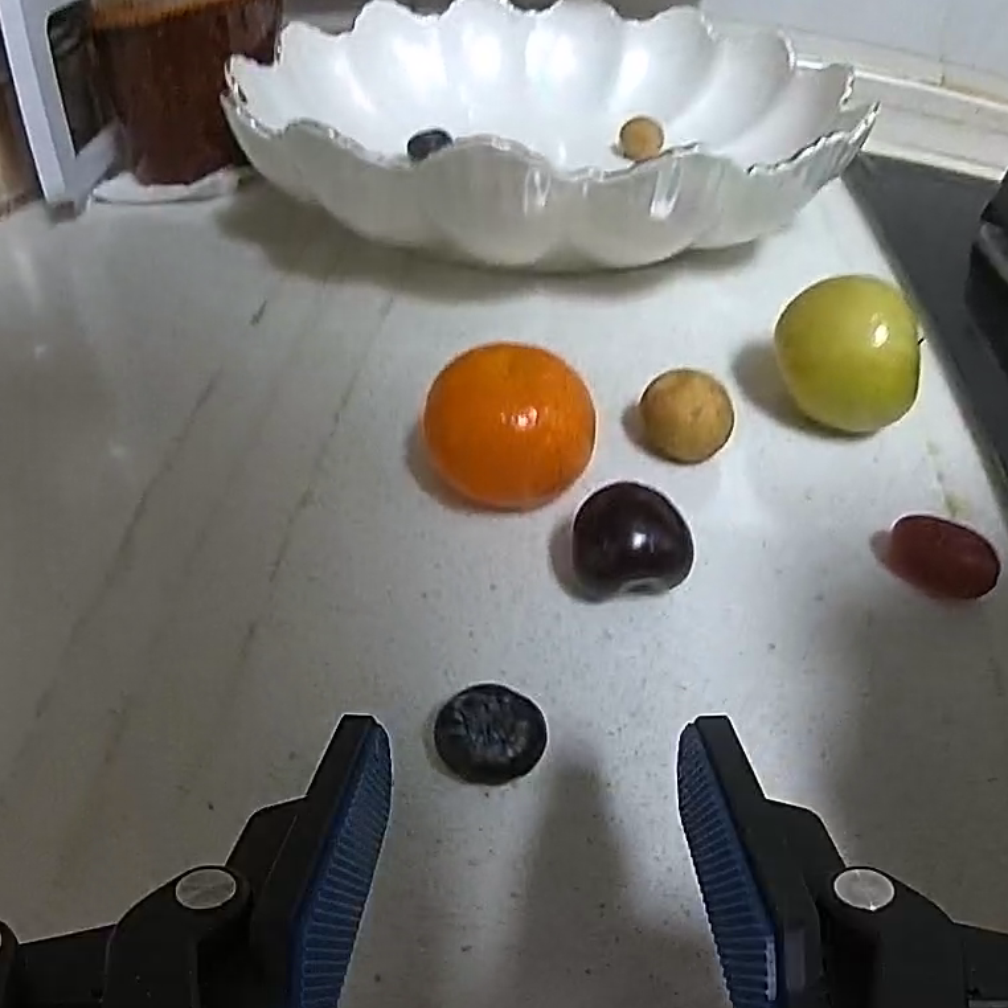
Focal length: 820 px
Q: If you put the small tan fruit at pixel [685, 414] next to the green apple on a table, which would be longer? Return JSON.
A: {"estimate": "green apple"}
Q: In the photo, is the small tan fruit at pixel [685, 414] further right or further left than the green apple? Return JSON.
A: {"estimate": "left"}
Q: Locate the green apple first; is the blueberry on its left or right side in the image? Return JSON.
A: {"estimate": "left"}
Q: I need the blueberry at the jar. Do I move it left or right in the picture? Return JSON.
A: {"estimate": "left"}
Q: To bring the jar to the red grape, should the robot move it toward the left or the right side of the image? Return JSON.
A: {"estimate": "right"}
